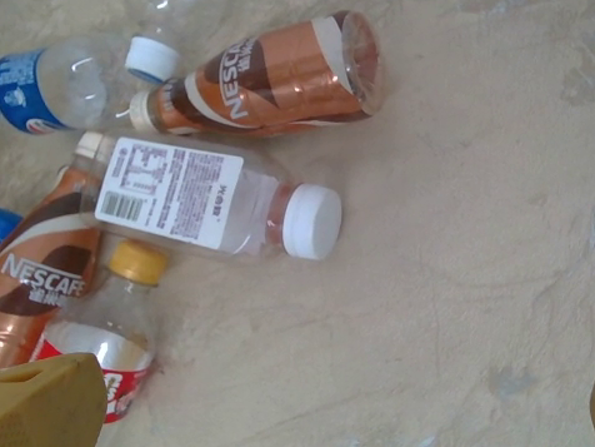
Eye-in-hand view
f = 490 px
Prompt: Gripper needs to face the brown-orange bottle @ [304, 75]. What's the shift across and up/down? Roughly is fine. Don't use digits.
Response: left by twenty-three millimetres / up by seventeen millimetres

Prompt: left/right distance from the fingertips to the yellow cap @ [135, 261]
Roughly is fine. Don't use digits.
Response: left by one hundred twenty-two millimetres

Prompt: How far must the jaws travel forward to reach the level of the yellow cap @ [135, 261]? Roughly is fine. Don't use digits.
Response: one hundred sixty-five millimetres

